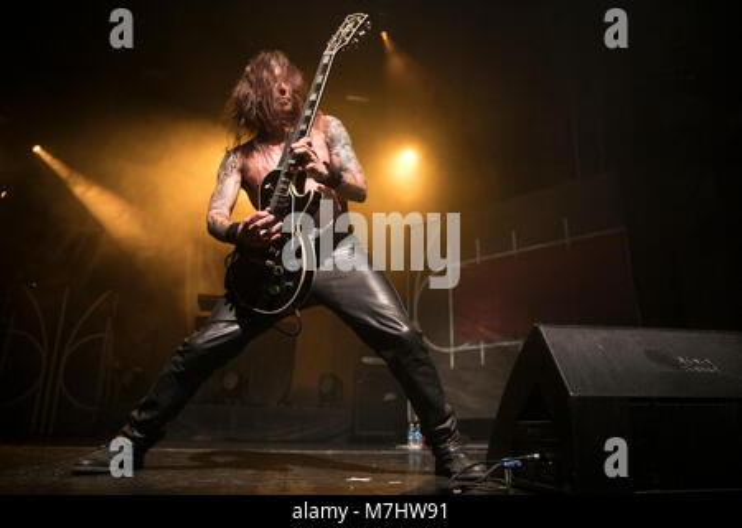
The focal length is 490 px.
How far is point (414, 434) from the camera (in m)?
5.205
